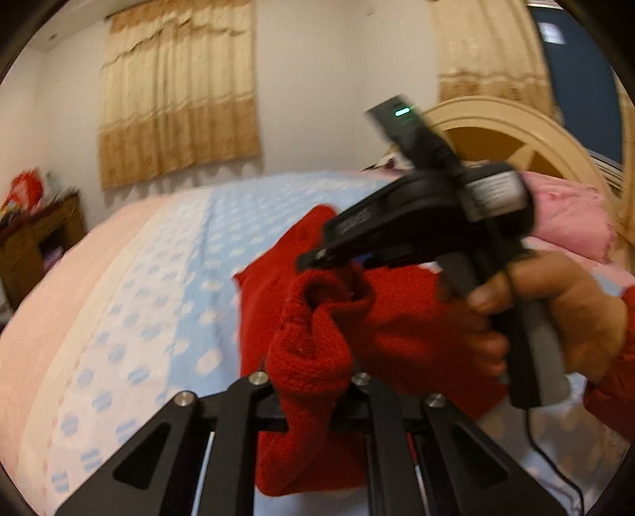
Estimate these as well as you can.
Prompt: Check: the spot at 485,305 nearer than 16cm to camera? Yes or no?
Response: yes

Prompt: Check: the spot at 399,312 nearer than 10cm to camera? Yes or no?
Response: no

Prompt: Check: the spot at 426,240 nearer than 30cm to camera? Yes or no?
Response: yes

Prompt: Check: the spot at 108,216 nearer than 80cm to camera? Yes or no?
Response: no

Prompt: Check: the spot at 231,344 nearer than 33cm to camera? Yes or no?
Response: yes

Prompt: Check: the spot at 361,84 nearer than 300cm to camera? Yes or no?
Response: yes

